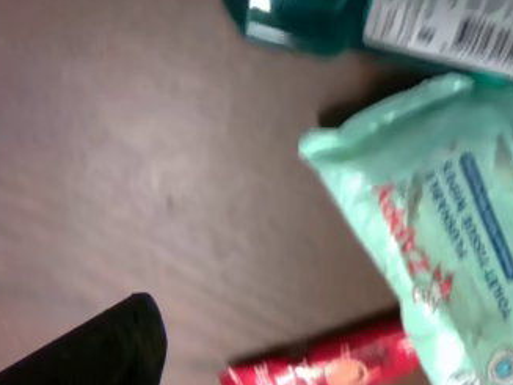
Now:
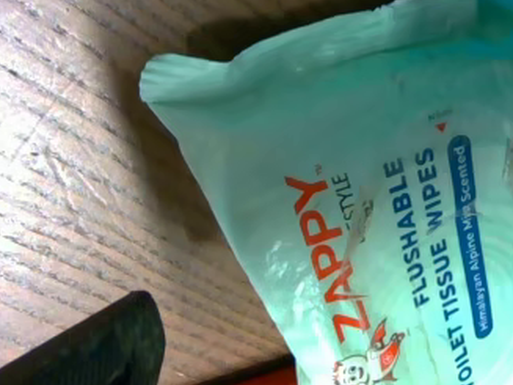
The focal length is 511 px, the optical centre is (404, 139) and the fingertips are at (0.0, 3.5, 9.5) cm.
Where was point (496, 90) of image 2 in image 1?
[485, 125]
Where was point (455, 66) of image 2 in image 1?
[458, 115]
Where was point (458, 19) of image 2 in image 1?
[458, 87]
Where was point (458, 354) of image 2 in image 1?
[495, 289]
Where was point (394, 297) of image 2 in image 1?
[444, 250]
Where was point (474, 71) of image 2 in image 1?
[470, 116]
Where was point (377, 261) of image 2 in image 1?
[429, 228]
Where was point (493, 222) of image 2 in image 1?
[499, 202]
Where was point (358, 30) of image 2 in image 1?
[403, 101]
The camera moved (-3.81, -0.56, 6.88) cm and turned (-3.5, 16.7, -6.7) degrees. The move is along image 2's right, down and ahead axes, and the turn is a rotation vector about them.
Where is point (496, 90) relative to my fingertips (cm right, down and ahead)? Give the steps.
Match in image 1: (485, 125)
Lens distortion: small
Without the rotation = (485, 125) rotated by (3.5, -16.7, 6.7) degrees = (338, 94)
Parallax in x = 338 - 496 = -158 px
Pixels from centre = 338 - 404 = -66 px
Depth = (focal length * move right - pixels from centre * move ahead) / parallax = (511 * (-3.81) - (-66) * 6.88) / (-158) = (-1946.91 - (-454.08)) / (-158) = -1492.83 / (-158) = 9.4 cm
Right of the camera = (x - centre x) * depth / focal length = (496 - 404) * 9.4 / 511 = 1.7 cm
Down from the camera = (y - centre y) * depth / focal length = (90 - 139) * 9.4 / 511 = -0.9 cm
From the fingertips = (right, down, depth) - fingertips = (1.7, -0.9, 9.4) - (0.0, 3.5, 9.5) = (1.7, -4.4, -0.1) cm
Would closing now pinch that exact spot? no
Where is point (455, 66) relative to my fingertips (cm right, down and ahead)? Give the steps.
Match in image 1: (458, 115)
Lens distortion: small
Without the rotation = (458, 115) rotated by (3.5, -16.7, 6.7) degrees = (312, 81)
Parallax in x = 312 - 455 = -143 px
Pixels from centre = 312 - 404 = -92 px
Depth = (focal length * move right - pixels from centre * move ahead) / parallax = (511 * (-3.81) - (-92) * 6.88) / (-143) = (-1946.91 - (-632.96)) / (-143) = -1313.95 / (-143) = 9.2 cm
Right of the camera = (x - centre x) * depth / focal length = (455 - 404) * 9.2 / 511 = 0.9 cm
Down from the camera = (y - centre y) * depth / focal length = (66 - 139) * 9.2 / 511 = -1.3 cm
From the fingertips = (right, down, depth) - fingertips = (0.9, -1.3, 9.2) - (0.0, 3.5, 9.5) = (0.9, -4.8, -0.3) cm
Would closing now pinch that exact spot? no
